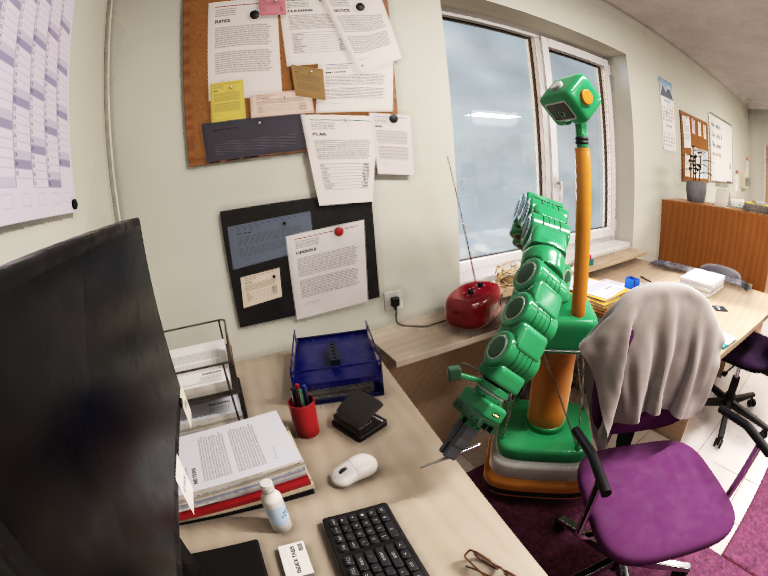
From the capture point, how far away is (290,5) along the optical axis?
110.5 cm

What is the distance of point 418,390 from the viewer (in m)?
1.71

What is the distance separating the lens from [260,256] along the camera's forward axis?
1310 millimetres

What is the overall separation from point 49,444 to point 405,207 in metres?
1.47

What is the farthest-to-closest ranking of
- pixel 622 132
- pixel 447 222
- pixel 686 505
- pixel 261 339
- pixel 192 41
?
pixel 622 132 > pixel 447 222 > pixel 261 339 > pixel 192 41 > pixel 686 505

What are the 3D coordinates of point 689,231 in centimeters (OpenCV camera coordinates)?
(237.8, -44.0, 228.6)

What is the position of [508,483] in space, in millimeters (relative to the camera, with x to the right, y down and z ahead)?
(516, 811, 1384)

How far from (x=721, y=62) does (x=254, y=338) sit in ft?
15.30

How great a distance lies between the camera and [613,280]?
1.92 metres

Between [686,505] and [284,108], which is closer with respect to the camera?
[686,505]

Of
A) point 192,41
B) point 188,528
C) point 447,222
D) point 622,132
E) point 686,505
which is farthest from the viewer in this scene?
point 622,132

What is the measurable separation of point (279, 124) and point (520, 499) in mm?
1790

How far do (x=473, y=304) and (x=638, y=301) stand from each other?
66.2 centimetres

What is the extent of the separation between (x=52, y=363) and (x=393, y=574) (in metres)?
0.59

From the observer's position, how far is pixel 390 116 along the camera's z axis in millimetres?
1368

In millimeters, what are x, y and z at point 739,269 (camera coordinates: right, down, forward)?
(2596, -135, 1930)

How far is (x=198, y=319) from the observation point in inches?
50.12

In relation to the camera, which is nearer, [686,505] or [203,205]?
[686,505]

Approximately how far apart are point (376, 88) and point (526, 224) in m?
0.88

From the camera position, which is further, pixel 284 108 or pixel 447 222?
pixel 447 222

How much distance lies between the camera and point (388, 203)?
1490 millimetres

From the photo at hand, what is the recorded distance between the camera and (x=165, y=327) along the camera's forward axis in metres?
1.22

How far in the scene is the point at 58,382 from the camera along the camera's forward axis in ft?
0.60
